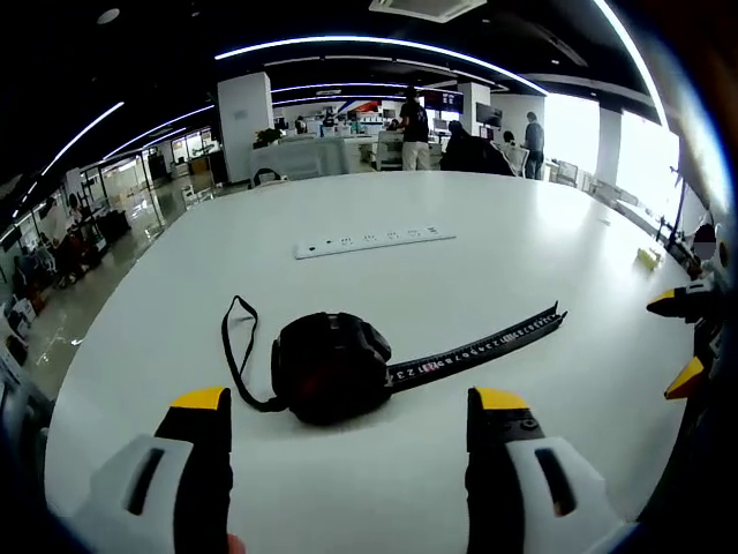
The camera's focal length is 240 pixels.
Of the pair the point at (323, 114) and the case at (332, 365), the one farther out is the point at (323, 114).
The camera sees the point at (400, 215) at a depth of 52.4 centimetres.
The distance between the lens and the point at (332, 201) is 61.5 centimetres.
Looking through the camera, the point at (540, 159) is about 261.5 centimetres away.
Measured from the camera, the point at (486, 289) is 30.7 centimetres away.
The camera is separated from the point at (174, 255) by 42.8 centimetres.
